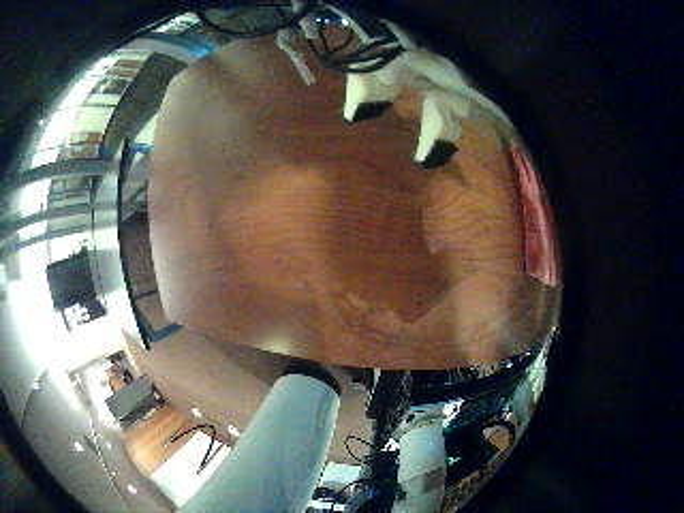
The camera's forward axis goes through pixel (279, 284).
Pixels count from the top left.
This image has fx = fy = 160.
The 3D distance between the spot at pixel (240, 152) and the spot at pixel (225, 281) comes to 148mm.
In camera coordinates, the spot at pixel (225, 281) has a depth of 189mm.
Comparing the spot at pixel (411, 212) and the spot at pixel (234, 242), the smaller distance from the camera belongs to the spot at pixel (411, 212).
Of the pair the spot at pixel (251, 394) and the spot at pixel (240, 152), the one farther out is the spot at pixel (251, 394).
